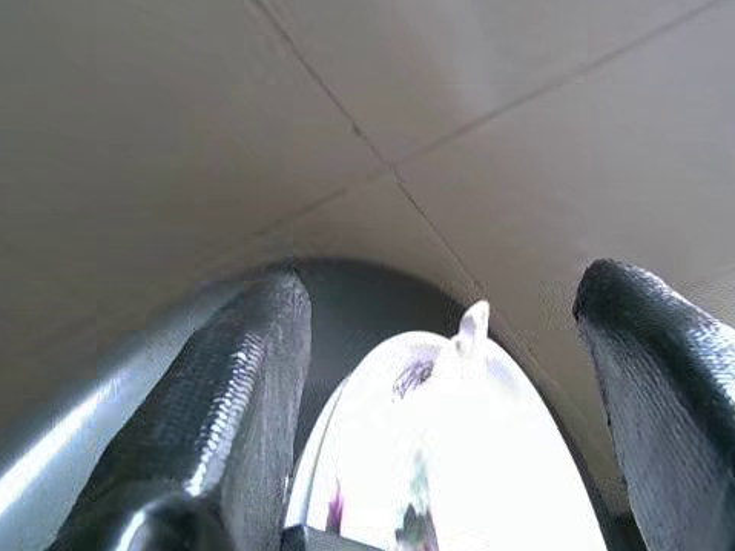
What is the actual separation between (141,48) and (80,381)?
195mm

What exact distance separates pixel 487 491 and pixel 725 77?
0.240 metres

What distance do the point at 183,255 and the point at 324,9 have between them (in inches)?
7.25

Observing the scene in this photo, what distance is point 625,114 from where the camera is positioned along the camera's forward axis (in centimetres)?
32.3

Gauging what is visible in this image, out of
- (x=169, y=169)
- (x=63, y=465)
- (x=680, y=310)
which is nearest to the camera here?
(x=680, y=310)

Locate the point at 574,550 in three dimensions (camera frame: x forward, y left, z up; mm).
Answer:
(260, -87, -115)

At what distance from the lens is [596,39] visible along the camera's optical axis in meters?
0.292

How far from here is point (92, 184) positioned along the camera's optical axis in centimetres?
35.6

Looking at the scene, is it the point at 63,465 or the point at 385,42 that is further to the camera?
the point at 385,42

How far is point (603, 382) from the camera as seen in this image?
9.5 cm

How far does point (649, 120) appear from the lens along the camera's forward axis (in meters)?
0.325

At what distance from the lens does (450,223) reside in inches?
14.91

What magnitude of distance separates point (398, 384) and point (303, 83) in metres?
0.179

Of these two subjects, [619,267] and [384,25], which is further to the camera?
[384,25]

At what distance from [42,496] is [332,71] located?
0.232m

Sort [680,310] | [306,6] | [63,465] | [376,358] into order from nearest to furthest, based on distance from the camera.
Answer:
[680,310] → [63,465] → [376,358] → [306,6]

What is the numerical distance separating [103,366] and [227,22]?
7.35 inches

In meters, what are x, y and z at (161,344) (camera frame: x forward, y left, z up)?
(0.181, 0.059, -0.020)

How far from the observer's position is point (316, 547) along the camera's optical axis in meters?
0.094

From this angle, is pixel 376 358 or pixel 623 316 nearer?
pixel 623 316

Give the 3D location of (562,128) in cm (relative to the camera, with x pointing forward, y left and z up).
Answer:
(32.9, -10.6, 8.0)

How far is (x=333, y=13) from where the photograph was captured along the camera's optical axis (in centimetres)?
28.6

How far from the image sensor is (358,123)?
329 mm
